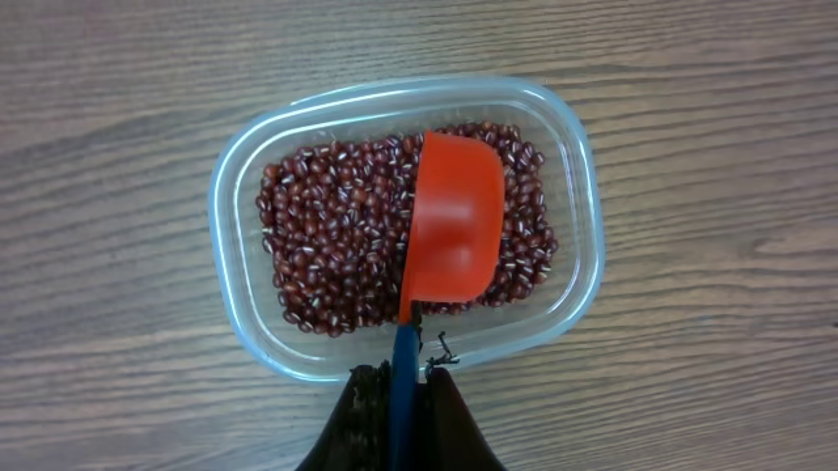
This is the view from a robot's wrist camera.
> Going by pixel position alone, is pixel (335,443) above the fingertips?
No.
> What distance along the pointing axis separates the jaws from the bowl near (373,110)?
About 10.7 centimetres.
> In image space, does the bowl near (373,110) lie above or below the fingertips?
The bowl near (373,110) appears above the fingertips in the picture.
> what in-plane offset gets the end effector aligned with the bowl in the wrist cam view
Shift 1.8 centimetres left and 4.5 centimetres up.
